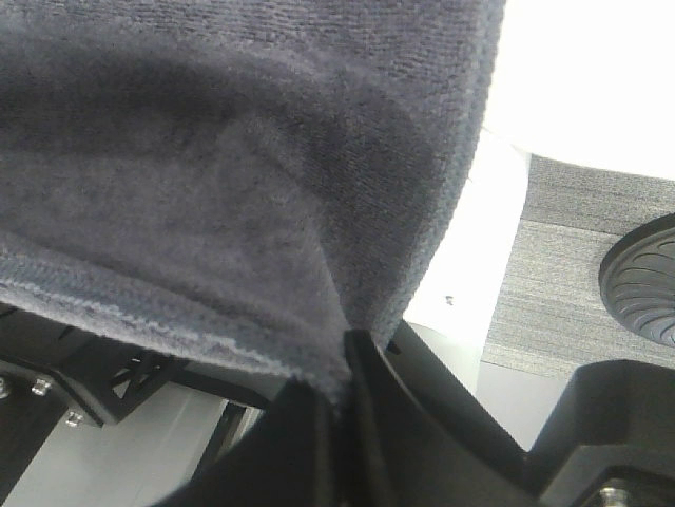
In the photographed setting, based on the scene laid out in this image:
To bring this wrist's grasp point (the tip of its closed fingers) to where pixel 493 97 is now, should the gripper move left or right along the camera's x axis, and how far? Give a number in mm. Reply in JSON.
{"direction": "right", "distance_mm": 36}

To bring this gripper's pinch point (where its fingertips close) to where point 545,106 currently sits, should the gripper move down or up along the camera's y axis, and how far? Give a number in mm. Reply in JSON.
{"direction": "up", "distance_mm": 61}

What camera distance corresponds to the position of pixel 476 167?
371mm

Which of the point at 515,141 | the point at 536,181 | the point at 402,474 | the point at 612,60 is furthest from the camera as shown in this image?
the point at 536,181

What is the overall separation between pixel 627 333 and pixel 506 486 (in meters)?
1.363

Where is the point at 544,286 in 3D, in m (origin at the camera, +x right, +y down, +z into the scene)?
(0.472, 0.117, 1.208)

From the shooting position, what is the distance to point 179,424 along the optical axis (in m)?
0.376

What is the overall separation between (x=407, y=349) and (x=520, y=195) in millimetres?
180

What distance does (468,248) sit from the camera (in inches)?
16.72

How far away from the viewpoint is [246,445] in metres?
0.075

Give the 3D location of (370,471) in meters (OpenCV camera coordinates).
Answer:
(0.004, 0.031, 0.069)

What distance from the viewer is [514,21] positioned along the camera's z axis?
0.110 meters

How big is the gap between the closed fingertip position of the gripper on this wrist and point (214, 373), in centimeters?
26.8

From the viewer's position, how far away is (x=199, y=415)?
382 mm

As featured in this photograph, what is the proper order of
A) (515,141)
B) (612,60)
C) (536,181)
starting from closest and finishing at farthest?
(612,60) < (515,141) < (536,181)

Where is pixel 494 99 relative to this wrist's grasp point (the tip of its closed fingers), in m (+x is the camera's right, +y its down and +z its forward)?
(0.037, -0.063, 0.004)

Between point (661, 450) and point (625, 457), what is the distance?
1.0cm

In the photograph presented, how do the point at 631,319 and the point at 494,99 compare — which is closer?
the point at 494,99

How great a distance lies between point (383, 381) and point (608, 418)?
9.5cm

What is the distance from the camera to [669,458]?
144mm

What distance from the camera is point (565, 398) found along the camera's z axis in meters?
0.177

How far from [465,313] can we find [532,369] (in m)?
1.085

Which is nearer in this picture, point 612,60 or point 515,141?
point 612,60

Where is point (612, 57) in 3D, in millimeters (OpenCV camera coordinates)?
(56, -36, 109)

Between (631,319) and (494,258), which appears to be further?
(631,319)

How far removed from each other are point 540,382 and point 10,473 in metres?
1.439

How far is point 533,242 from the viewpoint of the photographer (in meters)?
1.122
